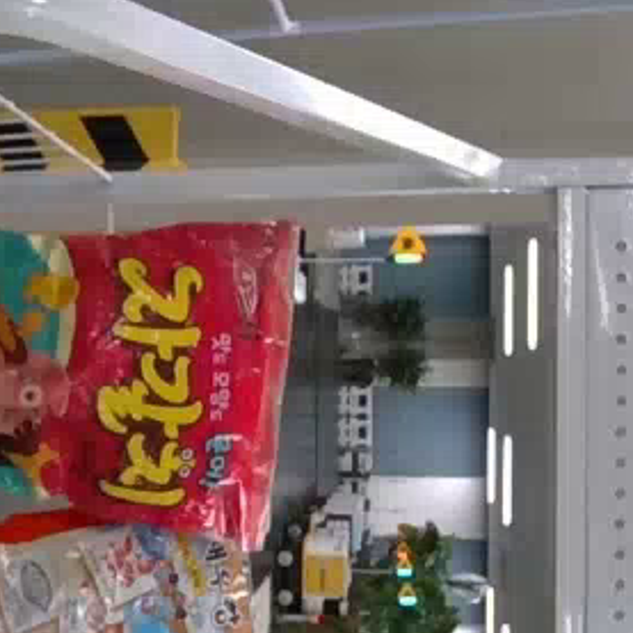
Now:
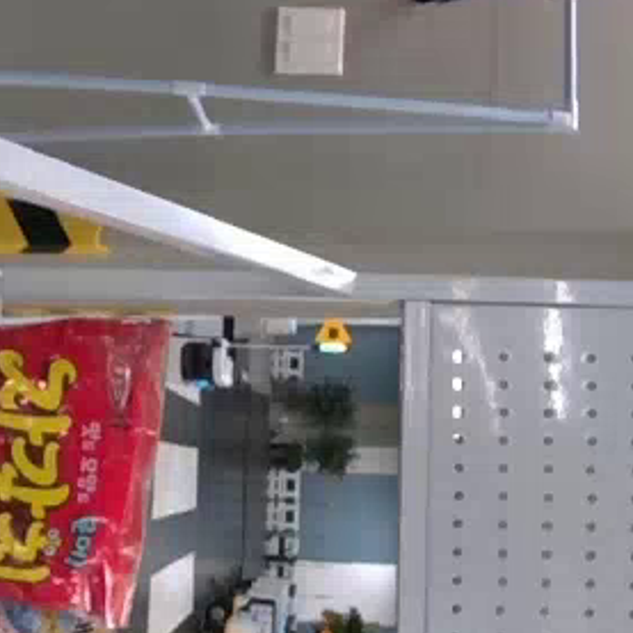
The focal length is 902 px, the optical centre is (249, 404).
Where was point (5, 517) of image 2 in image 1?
[138, 438]
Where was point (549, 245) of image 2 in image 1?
out of view
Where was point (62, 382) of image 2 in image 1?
[189, 291]
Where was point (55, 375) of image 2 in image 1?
[181, 284]
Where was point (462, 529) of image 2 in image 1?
[626, 437]
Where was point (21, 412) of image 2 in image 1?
[148, 325]
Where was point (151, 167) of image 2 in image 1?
hidden
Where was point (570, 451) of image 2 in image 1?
out of view
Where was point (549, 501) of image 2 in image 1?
out of view
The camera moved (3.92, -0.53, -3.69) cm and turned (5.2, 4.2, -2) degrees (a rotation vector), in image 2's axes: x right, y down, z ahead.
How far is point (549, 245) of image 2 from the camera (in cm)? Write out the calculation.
Same point in image 1: out of view, so can't triangulate
Depth by eye ≈ 155.2 cm
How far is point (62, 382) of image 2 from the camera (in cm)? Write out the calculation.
Same point in image 1: (189, 291)
Lens distortion: small
With the camera's turn undone = (189, 291) rotated by (-5.2, -4.2, 2) degrees = (125, 370)
Disparity in x = 125 − 62 = 63 px
Pixels from centre = 125 − 249 = -124 px
Depth = (focal length × move right − pixels from centre × move ahead) ÷ disparity = (902 × 3.92 − (-124) × (-3.69)) ÷ 63 = (3535.84 − 457.56) ÷ 63 = 3078.28 ÷ 63 = 48.9 cm
